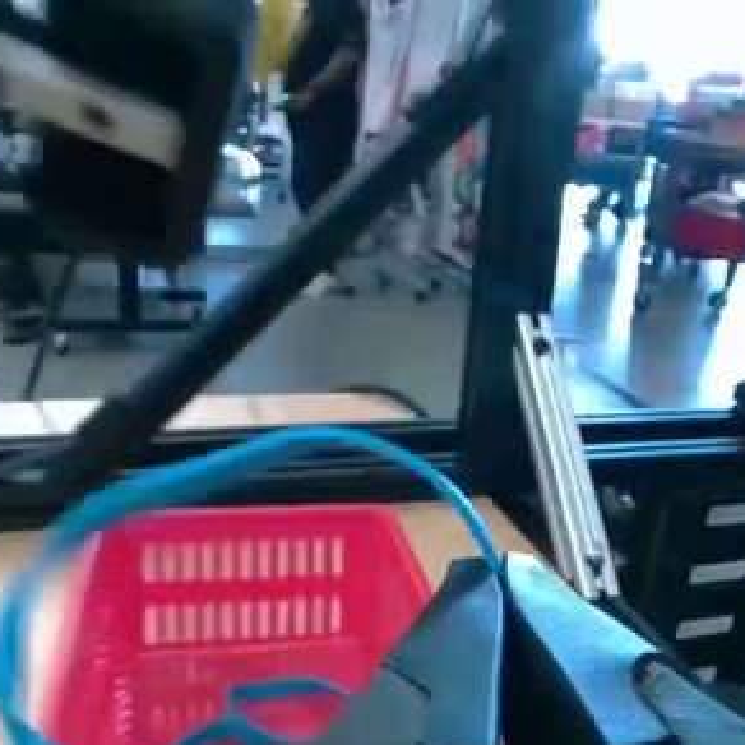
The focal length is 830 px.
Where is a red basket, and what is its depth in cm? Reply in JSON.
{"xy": [253, 595], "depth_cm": 31.8}
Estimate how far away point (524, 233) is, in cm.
41.3
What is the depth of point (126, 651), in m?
0.30
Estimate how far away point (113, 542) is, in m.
0.30
